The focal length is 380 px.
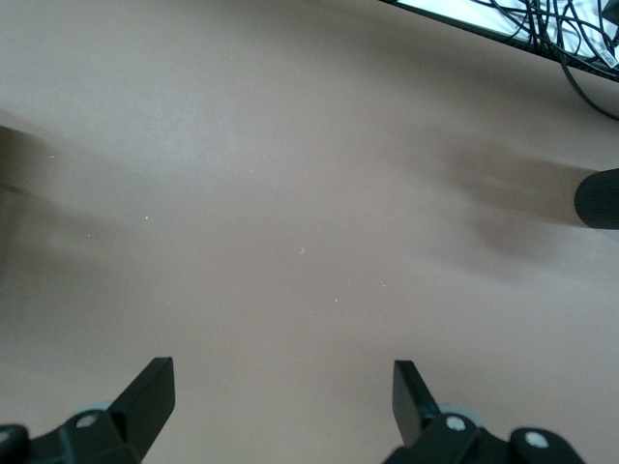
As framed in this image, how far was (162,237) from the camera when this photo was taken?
0.625 m

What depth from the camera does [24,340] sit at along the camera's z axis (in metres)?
0.637

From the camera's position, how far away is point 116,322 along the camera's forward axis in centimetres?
63.3

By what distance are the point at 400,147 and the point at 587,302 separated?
1.342 ft

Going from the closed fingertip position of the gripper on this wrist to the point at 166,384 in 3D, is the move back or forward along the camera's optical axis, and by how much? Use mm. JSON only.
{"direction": "back", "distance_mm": 20}

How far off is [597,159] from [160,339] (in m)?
0.791

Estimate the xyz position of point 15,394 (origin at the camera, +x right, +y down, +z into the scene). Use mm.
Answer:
(-511, 279, 641)

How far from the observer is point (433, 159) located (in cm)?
61.5

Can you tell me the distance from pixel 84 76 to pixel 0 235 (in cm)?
30.4

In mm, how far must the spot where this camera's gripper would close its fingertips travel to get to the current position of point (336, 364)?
500

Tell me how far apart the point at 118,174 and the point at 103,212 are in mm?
68

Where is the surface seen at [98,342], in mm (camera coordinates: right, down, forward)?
(-366, 187, 636)

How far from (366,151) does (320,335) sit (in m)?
0.317

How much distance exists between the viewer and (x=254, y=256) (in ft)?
2.052

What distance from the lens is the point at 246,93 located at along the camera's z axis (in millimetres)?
612

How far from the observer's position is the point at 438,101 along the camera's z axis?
2.001 feet

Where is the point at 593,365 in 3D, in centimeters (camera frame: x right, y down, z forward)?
(47.7, 22.5, 62.9)

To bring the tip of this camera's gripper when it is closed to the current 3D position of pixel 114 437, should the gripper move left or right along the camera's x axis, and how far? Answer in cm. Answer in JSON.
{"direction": "left", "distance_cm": 4.4}

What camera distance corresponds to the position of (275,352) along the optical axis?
0.633 meters

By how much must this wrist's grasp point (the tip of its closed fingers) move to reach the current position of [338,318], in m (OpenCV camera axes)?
(0.055, 0.083, 0.465)

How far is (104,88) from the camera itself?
61.4cm

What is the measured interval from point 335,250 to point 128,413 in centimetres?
52.0
